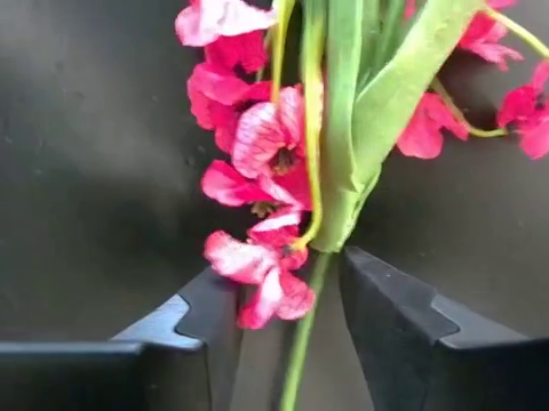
### Give the straight-line distance between the bloom seen at (420,142) and the tool tip. Answer in centimeters. A rough figure will do. Digits only.
5

